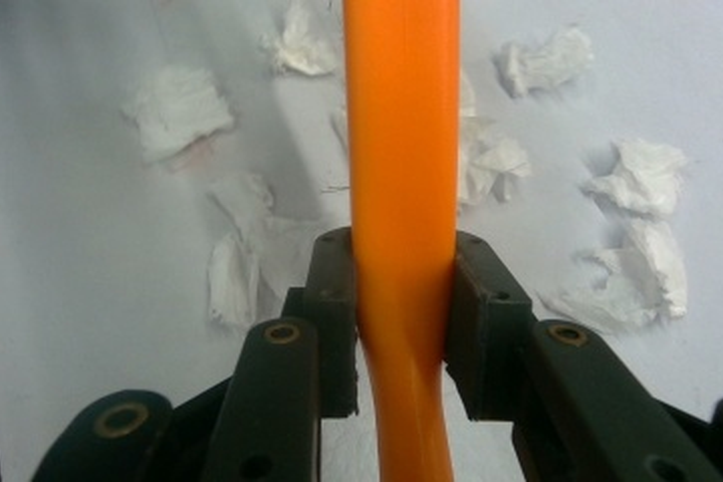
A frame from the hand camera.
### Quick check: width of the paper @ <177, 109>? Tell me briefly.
It's about 44 millimetres across.

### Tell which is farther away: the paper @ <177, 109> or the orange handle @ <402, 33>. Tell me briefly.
The paper is the farther one.

